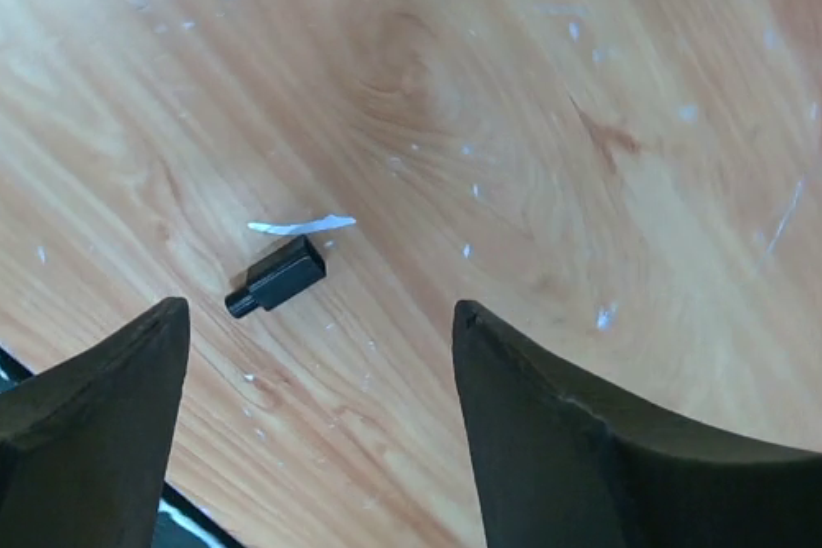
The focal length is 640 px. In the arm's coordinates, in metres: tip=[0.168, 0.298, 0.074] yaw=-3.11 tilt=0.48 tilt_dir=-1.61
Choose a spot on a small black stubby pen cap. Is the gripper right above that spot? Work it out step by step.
Small black stubby pen cap: at (294, 266)
Spot straight below the gripper: (297, 219)
Gap right in the image ≈ 0.000 m
Gap up in the image ≈ -0.012 m
Image right, in the arm's axes = (cos(yaw), sin(yaw)) = (cos(-3.11), sin(-3.11)) = (-1.000, -0.032)
Image up, in the arm's axes = (-sin(yaw), cos(yaw)) = (0.032, -1.000)
Move = gap right × image right + gap up × image up = 0.000 × (-1.000, -0.032) + (-0.012) × (0.032, -1.000) = (0.000, 0.012) m
Goal = tip + move = (0.168, 0.298) + (0.000, 0.012) = (0.168, 0.310) m
Length of the move = √(0.000² + 0.012²) = 0.012 m
Lined up (within 0.02 m)? 0.012 < 0.02, so yes
